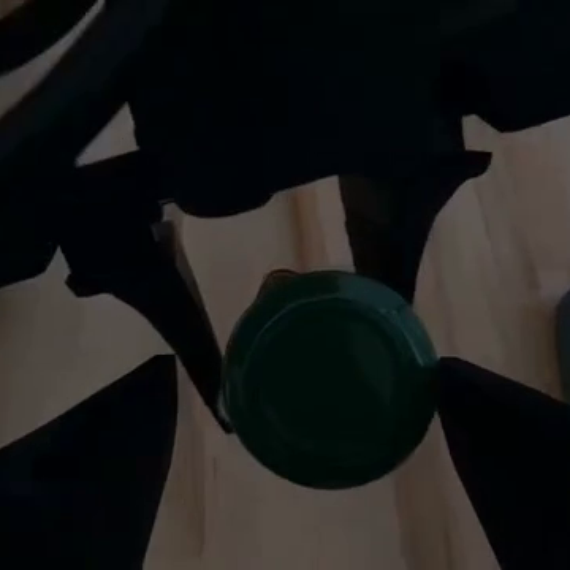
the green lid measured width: 0.04 metres
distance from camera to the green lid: 0.11 metres
